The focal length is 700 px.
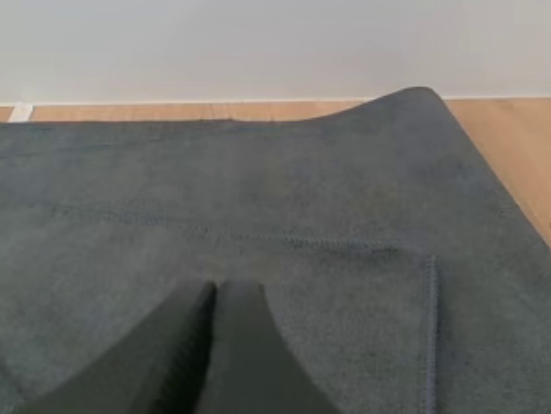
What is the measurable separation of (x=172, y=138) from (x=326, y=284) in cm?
16.4

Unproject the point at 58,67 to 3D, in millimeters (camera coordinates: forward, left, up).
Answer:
(474, 147, 95)

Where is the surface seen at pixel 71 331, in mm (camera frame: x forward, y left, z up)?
(306, 86, -52)

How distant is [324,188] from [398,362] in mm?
128

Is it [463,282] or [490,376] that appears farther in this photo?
[463,282]

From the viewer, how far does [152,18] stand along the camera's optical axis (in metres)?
0.46

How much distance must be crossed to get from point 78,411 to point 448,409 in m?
0.22

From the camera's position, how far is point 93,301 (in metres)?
0.32

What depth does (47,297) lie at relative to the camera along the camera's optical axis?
323 millimetres

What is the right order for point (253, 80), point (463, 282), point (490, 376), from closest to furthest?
point (490, 376) → point (463, 282) → point (253, 80)

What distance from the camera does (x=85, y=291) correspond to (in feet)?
1.07

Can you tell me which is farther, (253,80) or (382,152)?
(253,80)

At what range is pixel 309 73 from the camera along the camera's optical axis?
0.48m

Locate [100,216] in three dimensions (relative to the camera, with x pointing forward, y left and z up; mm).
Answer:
(372, 91, -4)

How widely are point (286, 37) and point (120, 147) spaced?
0.13m

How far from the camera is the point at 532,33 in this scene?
0.47 meters

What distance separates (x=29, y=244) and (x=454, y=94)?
303mm

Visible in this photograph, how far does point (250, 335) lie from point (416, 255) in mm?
256

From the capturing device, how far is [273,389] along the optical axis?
0.267 ft

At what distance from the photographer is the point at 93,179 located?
1.320ft

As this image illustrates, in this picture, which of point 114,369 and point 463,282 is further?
point 463,282

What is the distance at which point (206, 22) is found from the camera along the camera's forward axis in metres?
0.46

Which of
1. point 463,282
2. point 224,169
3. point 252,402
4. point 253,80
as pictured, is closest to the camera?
point 252,402
